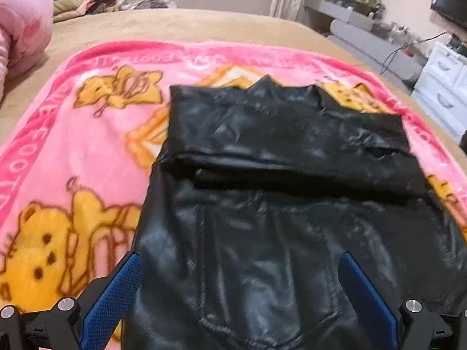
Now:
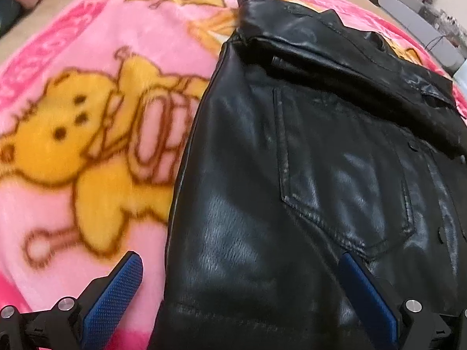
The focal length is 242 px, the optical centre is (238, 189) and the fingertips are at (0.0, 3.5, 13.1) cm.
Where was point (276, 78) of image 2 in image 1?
[203, 189]
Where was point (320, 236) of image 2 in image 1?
[232, 345]
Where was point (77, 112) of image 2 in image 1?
[47, 252]
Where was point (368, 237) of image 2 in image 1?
[280, 337]
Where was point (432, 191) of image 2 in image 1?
[368, 262]
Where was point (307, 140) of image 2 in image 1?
[223, 258]
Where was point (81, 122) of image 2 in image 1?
[51, 262]
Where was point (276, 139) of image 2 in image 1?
[197, 262]
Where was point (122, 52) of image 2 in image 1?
[72, 183]
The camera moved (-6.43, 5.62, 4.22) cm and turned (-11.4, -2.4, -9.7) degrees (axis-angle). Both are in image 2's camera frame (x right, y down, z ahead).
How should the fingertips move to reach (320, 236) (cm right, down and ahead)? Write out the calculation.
Match in image 1: (232, 345)
Lens distortion: too large to triangulate
Estimated depth ≈ 13.7 cm
Right of the camera ≈ 4.9 cm
Down from the camera ≈ 2.9 cm
From the fingertips = (right, down, depth) - fingertips = (4.9, 2.9, 13.7) - (0.0, 3.5, 13.1) = (4.9, -0.6, 0.6) cm
Would closing now pinch that exact spot? maybe
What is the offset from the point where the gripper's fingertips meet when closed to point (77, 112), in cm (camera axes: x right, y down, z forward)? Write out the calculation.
Match in image 1: (47, 252)
Lens distortion: too large to triangulate
Estimated depth ≈ 15.8 cm
Right of the camera ≈ -13.1 cm
Down from the camera ≈ -6.2 cm
From the fingertips = (right, down, depth) - fingertips = (-13.1, -6.2, 15.8) - (0.0, 3.5, 13.1) = (-13.1, -9.7, 2.7) cm
Would closing now pinch that exact spot? no
